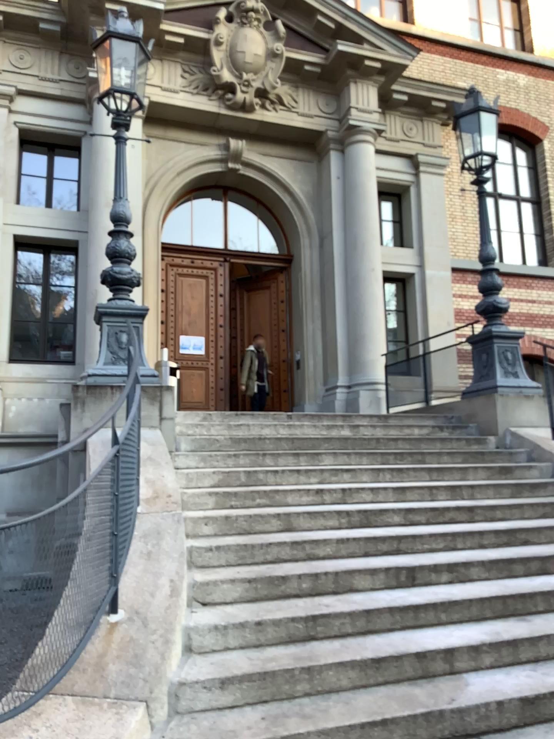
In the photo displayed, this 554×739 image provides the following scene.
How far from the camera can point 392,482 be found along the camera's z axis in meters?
4.97

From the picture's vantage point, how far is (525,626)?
3.22 m

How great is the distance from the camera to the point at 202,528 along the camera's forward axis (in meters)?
3.90

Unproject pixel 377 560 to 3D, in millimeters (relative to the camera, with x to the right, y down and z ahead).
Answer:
(638, 1239, 3809)

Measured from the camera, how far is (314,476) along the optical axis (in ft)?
16.2

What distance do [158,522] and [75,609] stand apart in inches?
50.4

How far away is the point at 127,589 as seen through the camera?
3018 mm

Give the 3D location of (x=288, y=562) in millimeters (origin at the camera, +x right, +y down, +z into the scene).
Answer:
(76, 1205, 3652)

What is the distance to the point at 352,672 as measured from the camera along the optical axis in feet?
9.43

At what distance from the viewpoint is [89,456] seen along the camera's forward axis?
2637mm

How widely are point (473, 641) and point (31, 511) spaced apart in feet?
7.43

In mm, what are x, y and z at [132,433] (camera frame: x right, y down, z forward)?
(-791, 395, 3373)

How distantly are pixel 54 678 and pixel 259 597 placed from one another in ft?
3.99

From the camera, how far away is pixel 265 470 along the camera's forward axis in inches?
195

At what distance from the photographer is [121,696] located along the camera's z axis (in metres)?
2.36

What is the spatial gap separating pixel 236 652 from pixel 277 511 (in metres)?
1.44
